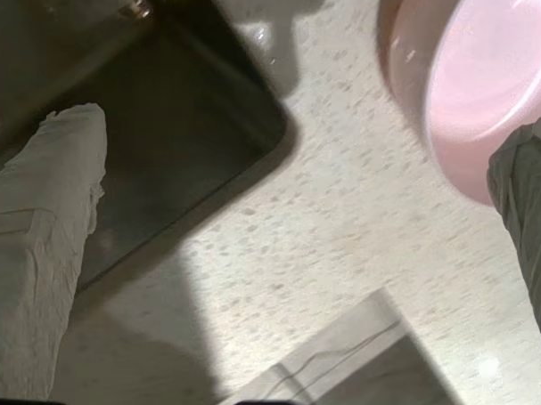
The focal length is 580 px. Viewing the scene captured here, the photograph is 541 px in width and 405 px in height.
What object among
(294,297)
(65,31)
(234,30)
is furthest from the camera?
(65,31)

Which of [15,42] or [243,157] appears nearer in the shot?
[243,157]

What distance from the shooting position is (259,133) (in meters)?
0.253

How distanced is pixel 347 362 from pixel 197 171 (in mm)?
141

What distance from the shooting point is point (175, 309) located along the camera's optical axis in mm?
262

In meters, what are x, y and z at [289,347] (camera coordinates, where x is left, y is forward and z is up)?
(-0.009, 0.300, -0.075)

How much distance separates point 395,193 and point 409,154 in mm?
20

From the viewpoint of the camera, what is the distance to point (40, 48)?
0.391 m

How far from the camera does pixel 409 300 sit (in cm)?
31.4

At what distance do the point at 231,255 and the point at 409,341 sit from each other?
0.135 meters

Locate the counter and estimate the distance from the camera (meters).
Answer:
(336, 207), 0.263 meters

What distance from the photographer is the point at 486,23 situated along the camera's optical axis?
0.783ft

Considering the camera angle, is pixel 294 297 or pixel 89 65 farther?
pixel 89 65

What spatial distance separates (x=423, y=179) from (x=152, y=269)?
132 millimetres

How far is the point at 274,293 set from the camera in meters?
0.278

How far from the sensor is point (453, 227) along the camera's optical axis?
0.297 meters

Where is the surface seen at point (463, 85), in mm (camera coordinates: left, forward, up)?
(-83, 250, 51)

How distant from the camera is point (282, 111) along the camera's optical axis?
0.761ft
